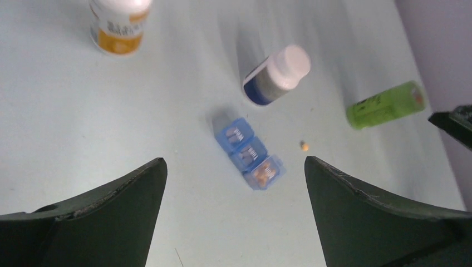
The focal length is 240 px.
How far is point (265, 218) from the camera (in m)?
0.30
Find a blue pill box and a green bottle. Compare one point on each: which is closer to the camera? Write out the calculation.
Blue pill box: pixel (235, 136), depth ≈ 28.6 cm
Green bottle: pixel (398, 102), depth ≈ 36.0 cm
Compare the depths: 28.6 < 36.0
Closer to the camera: blue pill box
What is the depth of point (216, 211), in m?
0.27
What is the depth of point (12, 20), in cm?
22.2
